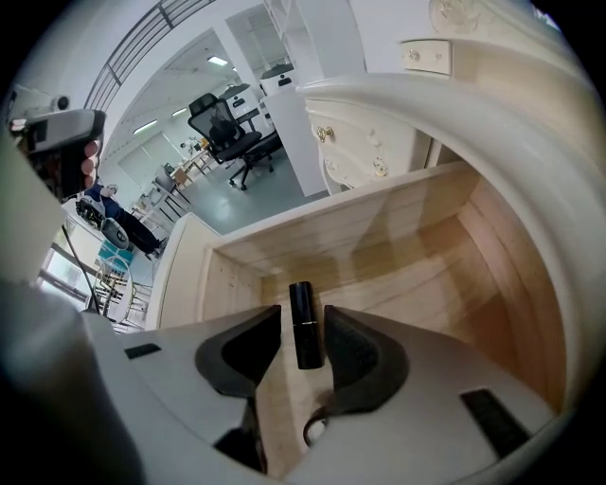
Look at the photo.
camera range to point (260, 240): 10.3 centimetres
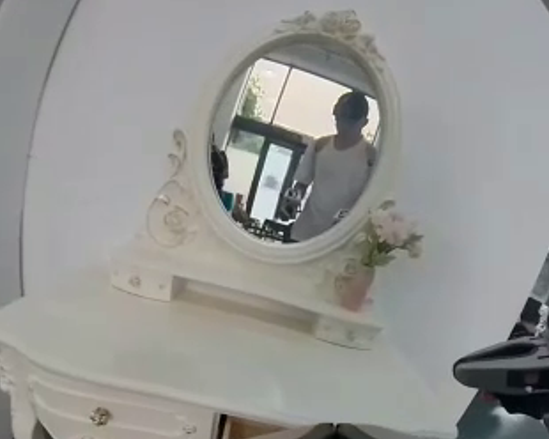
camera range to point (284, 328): 66.1 centimetres
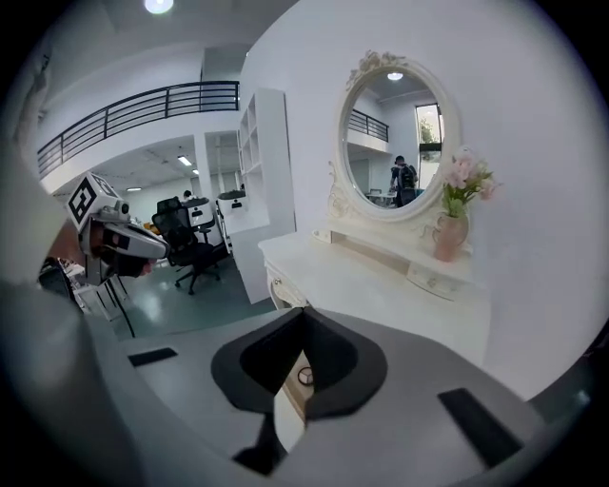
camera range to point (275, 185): 112.6 centimetres
